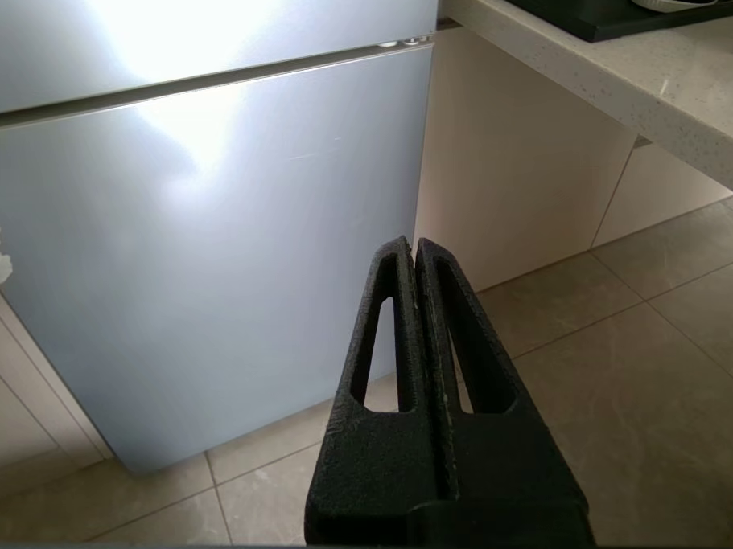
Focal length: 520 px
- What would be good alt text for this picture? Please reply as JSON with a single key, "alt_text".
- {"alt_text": "A black gripper in front of a silver refrigerator and pale kitchen cabinets on a tiled floor"}
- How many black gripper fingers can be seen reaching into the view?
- There are two black gripper fingers.
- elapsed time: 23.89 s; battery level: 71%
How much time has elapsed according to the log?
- The elapsed time is 23.89 s.
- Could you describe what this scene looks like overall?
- It looks like a kitchen seen from a tilted camera, with a shiny silver refrigerator beside pale cabinets and a speckled light countertop. A black gripper points forward over a beige tiled floor, and part of a dark tray shows on the counter.
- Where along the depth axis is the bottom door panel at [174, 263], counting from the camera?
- That's 0.723 m.
